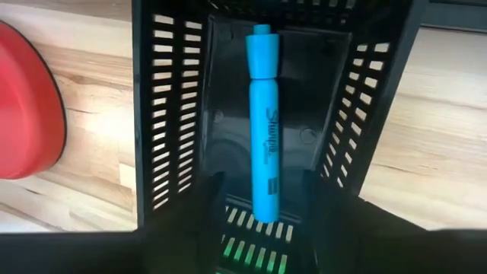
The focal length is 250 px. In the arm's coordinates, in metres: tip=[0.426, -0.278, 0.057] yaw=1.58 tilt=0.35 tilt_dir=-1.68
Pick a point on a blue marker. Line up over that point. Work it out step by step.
Blue marker: at (264, 122)
Going straight down, the gripper lands at: (288, 141)
Error right in the picture ≈ -0.013 m
Error up in the picture ≈ 0.014 m
Picture right, in the arm's axes = (cos(yaw), sin(yaw)) = (cos(1.58), sin(1.58)) = (-0.009, 1.000)
Picture up, in the arm's axes = (-sin(yaw), cos(yaw)) = (-1.000, -0.009)
Move = error right × picture right + error up × picture up = -0.013 × (-0.009, 1.000) + 0.014 × (-1.000, -0.009) = (-0.014, -0.013) m
Target = tip + move = (0.426, -0.278) + (-0.014, -0.013) = (0.412, -0.291) m
Length of the move = √((-0.014)² + (-0.013)²) = 0.019 m
Lined up before moving (within 0.02 m)? 0.019 < 0.02, so yes
